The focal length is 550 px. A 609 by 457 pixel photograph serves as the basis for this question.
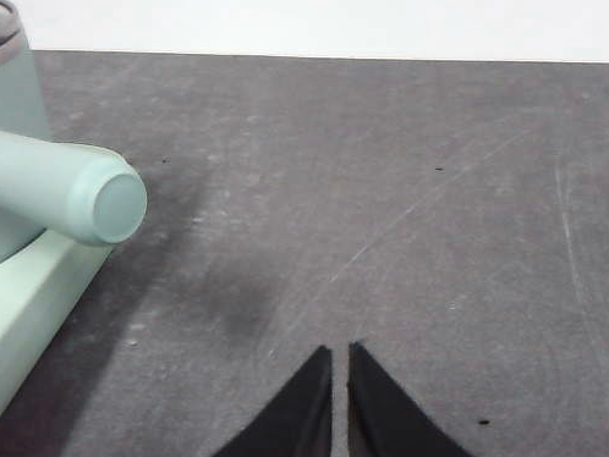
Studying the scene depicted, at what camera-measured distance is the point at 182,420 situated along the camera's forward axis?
0.815 ft

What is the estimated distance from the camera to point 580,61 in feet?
2.149

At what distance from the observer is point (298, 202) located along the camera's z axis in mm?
402

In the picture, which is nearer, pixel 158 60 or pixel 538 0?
pixel 538 0

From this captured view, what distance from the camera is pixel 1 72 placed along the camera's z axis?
0.238 meters

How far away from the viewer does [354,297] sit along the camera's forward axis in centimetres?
31.4

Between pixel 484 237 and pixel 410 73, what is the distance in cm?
33.0

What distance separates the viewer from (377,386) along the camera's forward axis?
0.322 ft

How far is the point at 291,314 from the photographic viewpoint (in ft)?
0.996

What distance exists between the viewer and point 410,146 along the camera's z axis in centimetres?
47.7

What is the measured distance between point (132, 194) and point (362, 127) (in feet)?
1.128

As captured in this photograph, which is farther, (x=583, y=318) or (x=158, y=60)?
(x=158, y=60)

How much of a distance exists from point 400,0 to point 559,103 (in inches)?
8.59

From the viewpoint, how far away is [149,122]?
0.524m

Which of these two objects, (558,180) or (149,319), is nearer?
(149,319)

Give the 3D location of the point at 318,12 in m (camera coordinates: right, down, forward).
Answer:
(0.017, -0.256, 0.656)

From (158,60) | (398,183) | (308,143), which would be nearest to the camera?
(398,183)

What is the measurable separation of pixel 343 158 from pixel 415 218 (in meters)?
0.103

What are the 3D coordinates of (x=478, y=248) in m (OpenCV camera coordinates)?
(0.113, 0.013, 0.351)

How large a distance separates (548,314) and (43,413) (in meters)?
0.258

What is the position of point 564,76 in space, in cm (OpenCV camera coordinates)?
(29.9, -17.5, 62.1)

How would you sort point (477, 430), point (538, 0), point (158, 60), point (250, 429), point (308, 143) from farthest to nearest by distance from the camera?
point (158, 60)
point (538, 0)
point (308, 143)
point (477, 430)
point (250, 429)

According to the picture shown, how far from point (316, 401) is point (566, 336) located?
0.236m
